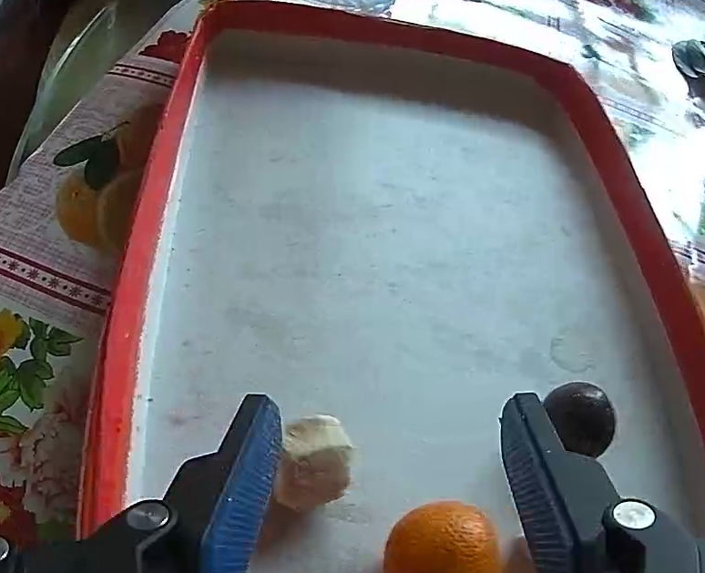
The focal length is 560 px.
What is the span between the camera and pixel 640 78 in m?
0.363

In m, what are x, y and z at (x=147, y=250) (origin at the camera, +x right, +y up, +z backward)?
(-0.066, 0.011, -0.171)

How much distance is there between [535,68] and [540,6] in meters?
0.141

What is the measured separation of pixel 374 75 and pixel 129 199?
0.461 feet

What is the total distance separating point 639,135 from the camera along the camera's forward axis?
31.6 centimetres

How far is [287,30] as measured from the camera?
26.5cm

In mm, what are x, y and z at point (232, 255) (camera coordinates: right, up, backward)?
(-43, 11, -200)

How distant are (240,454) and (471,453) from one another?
0.328 feet

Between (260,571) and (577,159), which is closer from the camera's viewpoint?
(260,571)

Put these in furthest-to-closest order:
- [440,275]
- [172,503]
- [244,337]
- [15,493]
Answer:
[440,275] > [244,337] > [15,493] > [172,503]

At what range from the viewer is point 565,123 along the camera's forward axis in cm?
28.4

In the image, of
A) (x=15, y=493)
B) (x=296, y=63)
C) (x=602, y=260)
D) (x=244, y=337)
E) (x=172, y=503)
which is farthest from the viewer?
(x=296, y=63)

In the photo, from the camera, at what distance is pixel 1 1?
329 millimetres

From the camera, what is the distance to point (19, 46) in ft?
0.975

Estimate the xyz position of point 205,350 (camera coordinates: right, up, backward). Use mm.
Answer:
(-48, -21, -176)

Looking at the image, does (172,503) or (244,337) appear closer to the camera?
(172,503)

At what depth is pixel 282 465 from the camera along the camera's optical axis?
0.466 ft

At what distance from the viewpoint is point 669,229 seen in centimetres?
26.7

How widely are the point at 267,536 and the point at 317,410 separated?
4.3 centimetres

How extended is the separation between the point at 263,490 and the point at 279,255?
0.372 ft

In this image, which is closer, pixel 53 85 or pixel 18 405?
pixel 18 405

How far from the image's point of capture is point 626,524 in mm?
71

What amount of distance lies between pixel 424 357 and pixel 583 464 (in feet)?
0.342
